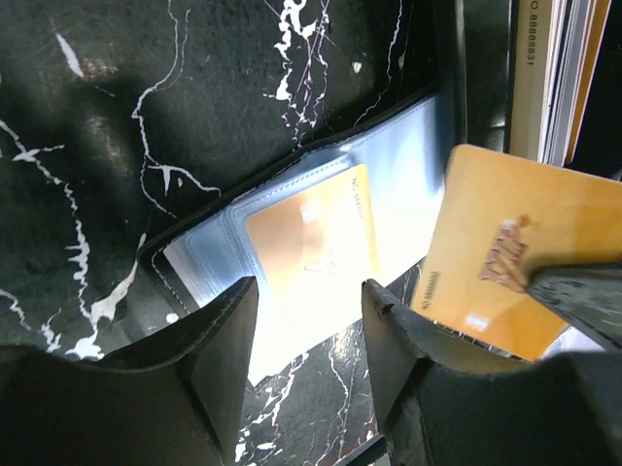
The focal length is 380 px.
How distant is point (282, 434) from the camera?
23.4cm

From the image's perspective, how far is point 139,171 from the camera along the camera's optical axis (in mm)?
120

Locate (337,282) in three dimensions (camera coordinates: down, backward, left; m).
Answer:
(0.020, -0.169, -0.011)

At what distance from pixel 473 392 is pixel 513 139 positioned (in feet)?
0.479

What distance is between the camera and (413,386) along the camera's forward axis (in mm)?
75

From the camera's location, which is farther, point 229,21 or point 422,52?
point 422,52

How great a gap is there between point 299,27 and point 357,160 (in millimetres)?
51

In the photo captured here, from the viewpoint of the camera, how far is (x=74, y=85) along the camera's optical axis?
0.101 meters

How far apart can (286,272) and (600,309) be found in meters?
0.106

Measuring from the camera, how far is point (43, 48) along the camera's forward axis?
0.094 meters

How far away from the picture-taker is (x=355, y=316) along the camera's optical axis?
0.621 feet

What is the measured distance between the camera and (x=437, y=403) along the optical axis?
6.1 centimetres

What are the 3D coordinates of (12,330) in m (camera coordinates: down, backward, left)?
(0.029, -0.116, 0.093)

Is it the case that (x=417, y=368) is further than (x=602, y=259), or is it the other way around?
(x=602, y=259)

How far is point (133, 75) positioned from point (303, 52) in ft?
0.198

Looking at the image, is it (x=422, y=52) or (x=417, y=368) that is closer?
(x=417, y=368)

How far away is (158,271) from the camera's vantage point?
136 mm
